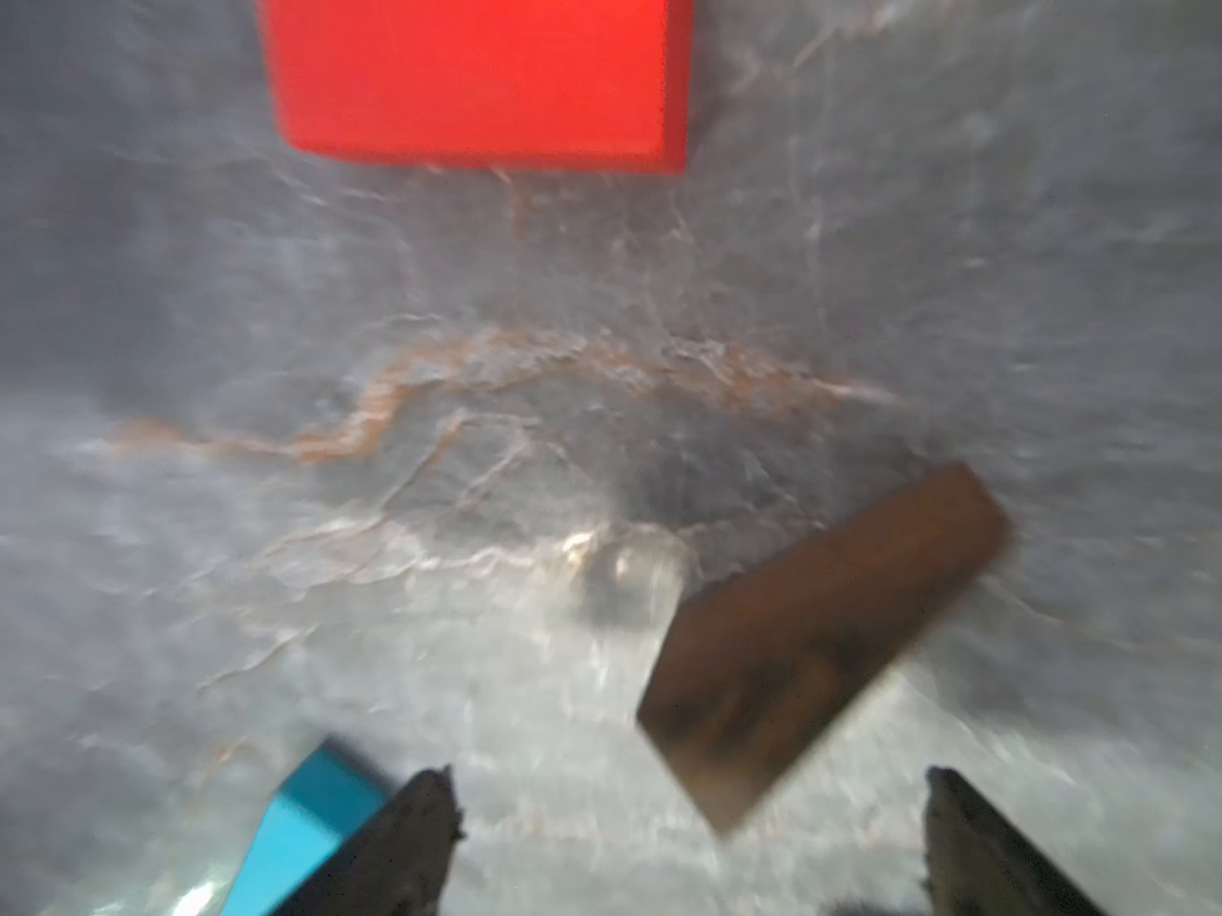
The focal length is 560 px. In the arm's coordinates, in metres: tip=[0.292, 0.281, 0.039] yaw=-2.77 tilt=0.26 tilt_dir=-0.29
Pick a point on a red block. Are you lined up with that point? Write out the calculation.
Red block: at (445, 81)
Going straight down, the gripper lands at: (707, 703)
Offset right in the picture ≈ -0.038 m
Offset up in the picture ≈ 0.104 m
Picture right, in the arm's axes = (cos(yaw), sin(yaw)) = (cos(-2.77), sin(-2.77)) = (-0.932, -0.363)
Picture up, in the arm's axes = (-sin(yaw), cos(yaw)) = (0.363, -0.932)
Move = offset right × picture right + offset up × picture up = -0.038 × (-0.932, -0.363) + 0.104 × (0.363, -0.932) = (0.073, -0.083) m
Goal = tip + move = (0.292, 0.281) + (0.073, -0.083) = (0.365, 0.198) m
Distance to move = √(0.073² + (-0.083)²) = 0.111 m
Lined up (within 0.02 m)? 0.111 ≥ 0.02, so no
